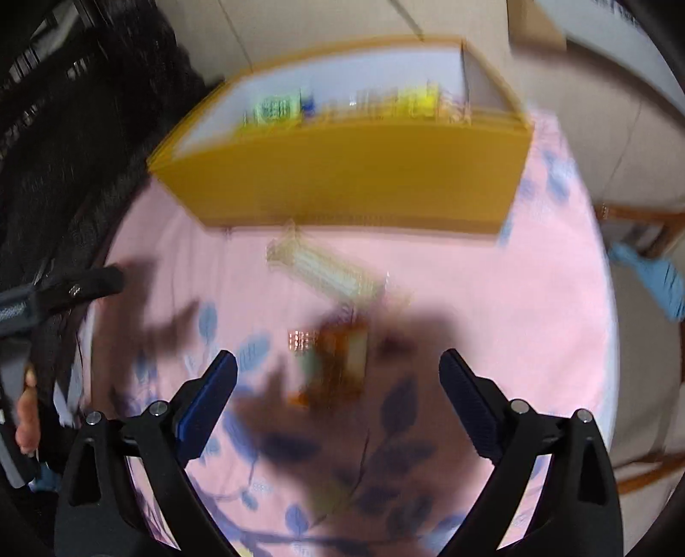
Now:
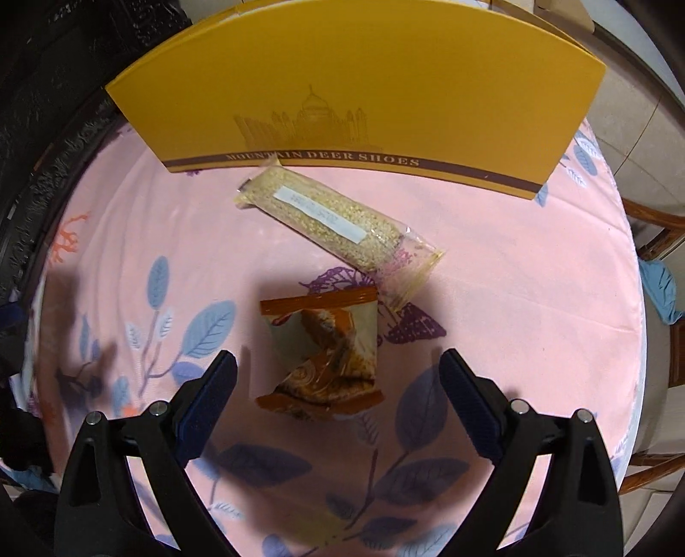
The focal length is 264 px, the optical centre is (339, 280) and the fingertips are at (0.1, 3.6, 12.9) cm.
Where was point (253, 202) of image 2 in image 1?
[278, 262]
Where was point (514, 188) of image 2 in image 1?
[479, 230]
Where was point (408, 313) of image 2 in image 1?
[389, 336]
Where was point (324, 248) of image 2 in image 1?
[330, 296]
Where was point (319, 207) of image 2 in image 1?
[324, 267]
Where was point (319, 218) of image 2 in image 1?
[324, 276]
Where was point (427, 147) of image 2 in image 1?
[409, 208]
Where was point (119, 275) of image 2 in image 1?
[172, 315]
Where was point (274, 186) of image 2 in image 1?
[292, 252]
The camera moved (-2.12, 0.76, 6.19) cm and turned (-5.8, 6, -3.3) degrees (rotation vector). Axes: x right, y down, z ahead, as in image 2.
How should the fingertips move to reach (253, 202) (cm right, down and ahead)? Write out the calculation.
Same point in image 1: (278, 262)
Lens distortion: too large to triangulate
Depth by eye: about 15.9 cm
Right of the camera: about -5.6 cm
Down from the camera: about -5.1 cm
Offset = (right, down, depth) - fingertips = (-5.6, -5.1, 15.9) - (0.1, 3.6, 12.9) = (-5.7, -8.7, 3.0) cm
Between the fingers? no
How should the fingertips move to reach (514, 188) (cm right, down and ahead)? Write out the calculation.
Same point in image 1: (479, 230)
Lens distortion: too large to triangulate
Depth by eye: about 14.5 cm
Right of the camera: about 12.1 cm
Down from the camera: about -6.4 cm
Offset = (right, down, depth) - fingertips = (12.1, -6.4, 14.5) - (0.1, 3.6, 12.9) = (12.0, -10.0, 1.6) cm
Between the fingers? no
